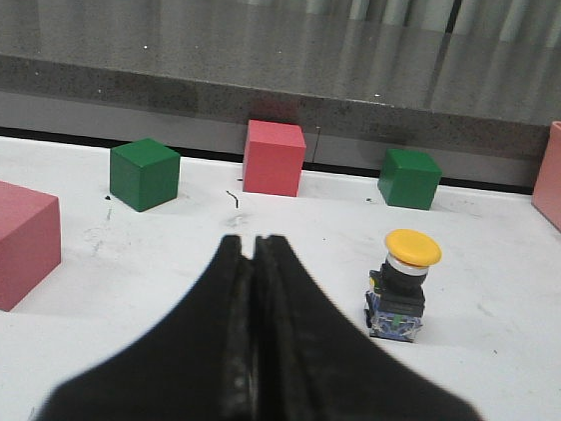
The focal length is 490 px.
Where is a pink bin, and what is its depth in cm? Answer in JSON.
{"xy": [556, 183], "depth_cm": 54.3}
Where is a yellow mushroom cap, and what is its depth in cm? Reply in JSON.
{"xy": [410, 246], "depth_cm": 33.9}
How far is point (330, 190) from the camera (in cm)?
55.0
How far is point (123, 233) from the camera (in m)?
0.42
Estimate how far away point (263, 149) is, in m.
0.50
